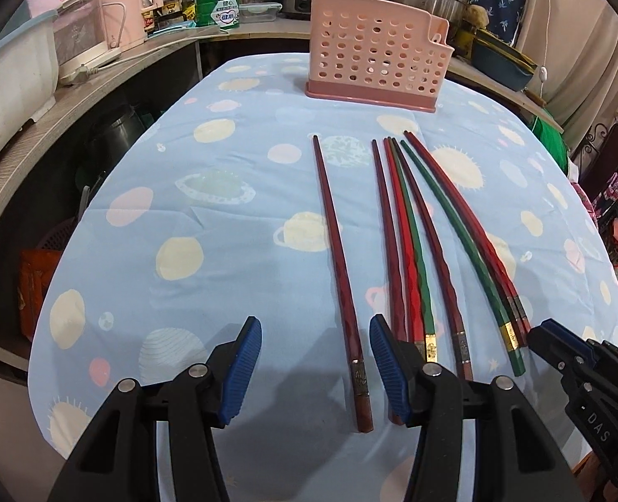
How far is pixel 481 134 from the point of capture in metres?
0.279

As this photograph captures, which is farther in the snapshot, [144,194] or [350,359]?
[144,194]

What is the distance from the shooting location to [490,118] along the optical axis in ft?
1.086

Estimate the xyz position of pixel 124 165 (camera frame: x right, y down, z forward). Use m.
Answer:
(-0.195, -0.090, 0.209)

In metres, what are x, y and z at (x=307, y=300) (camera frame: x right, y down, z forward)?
(-0.001, 0.028, 0.145)

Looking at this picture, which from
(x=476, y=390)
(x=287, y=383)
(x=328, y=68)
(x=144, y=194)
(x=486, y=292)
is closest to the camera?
(x=476, y=390)

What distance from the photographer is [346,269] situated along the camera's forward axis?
15.6 cm

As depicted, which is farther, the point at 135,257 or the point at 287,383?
the point at 135,257

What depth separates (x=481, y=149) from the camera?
0.827 feet

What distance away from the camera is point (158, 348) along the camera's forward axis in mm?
122

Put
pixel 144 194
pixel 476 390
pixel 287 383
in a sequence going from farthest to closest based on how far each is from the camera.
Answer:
pixel 144 194 → pixel 287 383 → pixel 476 390

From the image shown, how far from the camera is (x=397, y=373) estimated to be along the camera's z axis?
0.078m

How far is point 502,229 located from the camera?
18.4cm

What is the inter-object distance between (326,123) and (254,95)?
0.119m

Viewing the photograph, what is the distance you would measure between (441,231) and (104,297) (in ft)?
0.824

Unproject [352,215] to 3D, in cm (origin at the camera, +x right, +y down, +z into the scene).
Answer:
(3.1, -2.6, 18.2)

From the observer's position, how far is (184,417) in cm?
5.3

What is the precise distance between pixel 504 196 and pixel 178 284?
0.992 feet

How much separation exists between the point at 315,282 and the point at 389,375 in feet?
0.248

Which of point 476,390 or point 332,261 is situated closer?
point 476,390

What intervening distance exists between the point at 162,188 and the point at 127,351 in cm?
13.4

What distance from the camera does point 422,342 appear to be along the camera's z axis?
129mm

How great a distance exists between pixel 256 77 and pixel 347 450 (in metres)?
0.451
